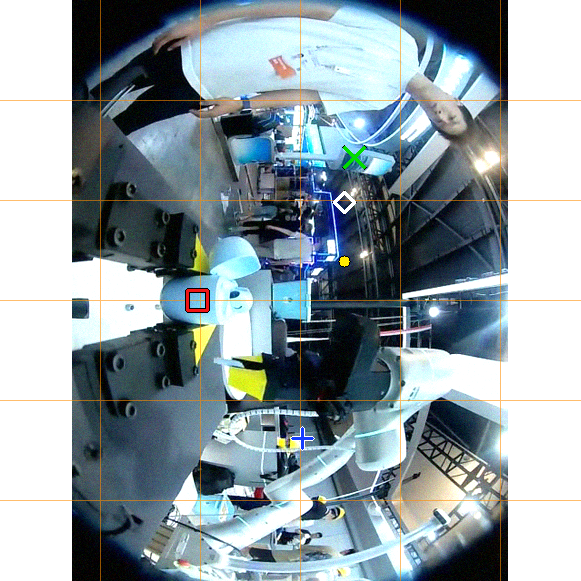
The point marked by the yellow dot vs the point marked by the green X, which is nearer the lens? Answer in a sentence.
Comparing the point marked by the yellow dot with the point marked by the green X, the nearer to the camera is the point marked by the green X.
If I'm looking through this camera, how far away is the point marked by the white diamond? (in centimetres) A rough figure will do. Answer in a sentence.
The range from the camera to the point marked by the white diamond is 566cm.
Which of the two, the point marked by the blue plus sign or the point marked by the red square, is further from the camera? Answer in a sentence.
Seen from the camera, of the point marked by the blue plus sign and the point marked by the red square the further one is the point marked by the blue plus sign.
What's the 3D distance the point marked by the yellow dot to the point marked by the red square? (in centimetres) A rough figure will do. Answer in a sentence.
A straight line from the point marked by the yellow dot to the point marked by the red square would be 631cm long.
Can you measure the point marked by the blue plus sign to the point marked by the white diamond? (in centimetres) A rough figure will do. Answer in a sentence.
The distance from the point marked by the blue plus sign to the point marked by the white diamond is 784cm.
